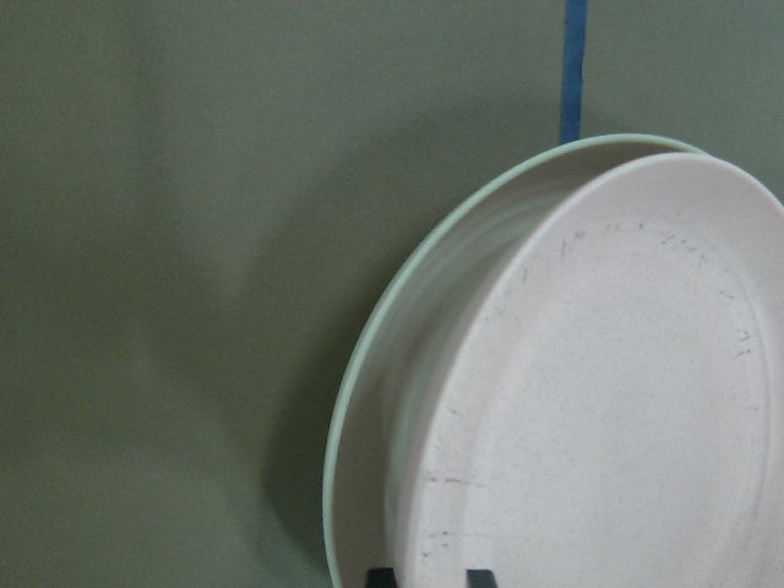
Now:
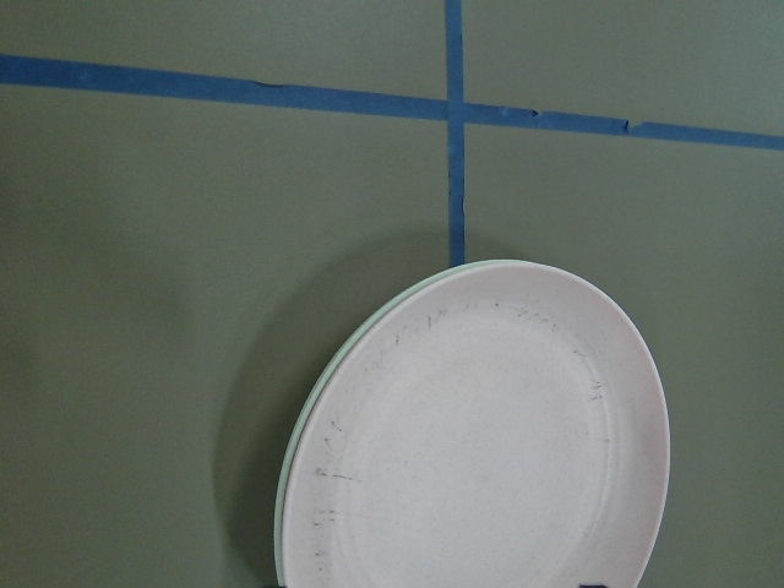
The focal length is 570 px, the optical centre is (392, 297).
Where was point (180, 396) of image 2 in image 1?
[196, 306]
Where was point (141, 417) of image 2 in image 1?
[141, 332]
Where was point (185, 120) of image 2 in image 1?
out of view
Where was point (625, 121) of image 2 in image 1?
out of view
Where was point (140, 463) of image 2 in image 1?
[141, 396]
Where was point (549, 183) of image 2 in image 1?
[697, 43]
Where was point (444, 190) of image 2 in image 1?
[561, 39]
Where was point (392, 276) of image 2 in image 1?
[487, 157]
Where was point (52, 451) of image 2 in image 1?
[15, 374]
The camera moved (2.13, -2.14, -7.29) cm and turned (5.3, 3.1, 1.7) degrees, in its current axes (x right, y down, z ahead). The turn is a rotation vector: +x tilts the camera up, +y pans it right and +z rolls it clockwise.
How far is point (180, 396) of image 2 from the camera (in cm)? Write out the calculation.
Match in image 1: (196, 306)
Lens distortion: small
Without the rotation = (196, 306) rotated by (-5.3, -3.1, -1.7) degrees = (161, 366)
Parallax in y = 366 - 396 = -30 px
Pixels from centre = 366 - 297 = 69 px
Depth = (focal length · move down - pixels from centre · move ahead) / parallax = (570 · (-2.14) - 69 · (-7.29)) / (-30) = (-1219.8 - (-503.01)) / (-30) = -716.79 / (-30) = 23.9 cm
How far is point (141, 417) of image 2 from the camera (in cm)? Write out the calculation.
Match in image 1: (141, 332)
Lens distortion: small
Without the rotation = (141, 332) rotated by (-5.3, -3.1, -1.7) degrees = (102, 395)
Parallax in x = 102 - 141 = -39 px
Pixels from centre = 102 - 392 = -290 px
Depth = (focal length · move right - pixels from centre · move ahead) / parallax = (570 · 2.13 - (-290) · (-7.29)) / (-39) = (1214.1 - 2114.1) / (-39) = -900 / (-39) = 23.1 cm
